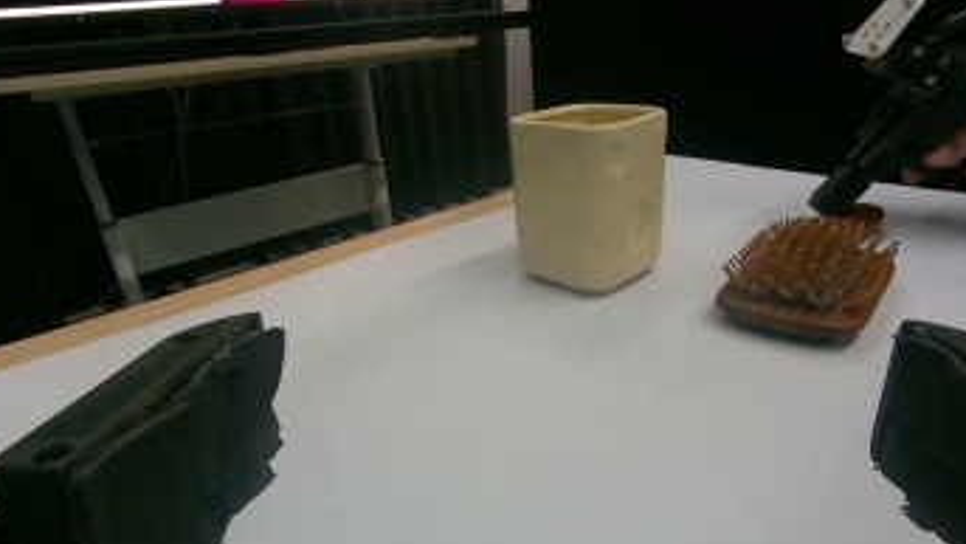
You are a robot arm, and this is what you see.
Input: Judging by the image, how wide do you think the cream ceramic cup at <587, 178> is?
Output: 9.9 cm.
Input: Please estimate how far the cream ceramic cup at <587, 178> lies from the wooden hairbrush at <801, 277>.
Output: 13.4 cm.
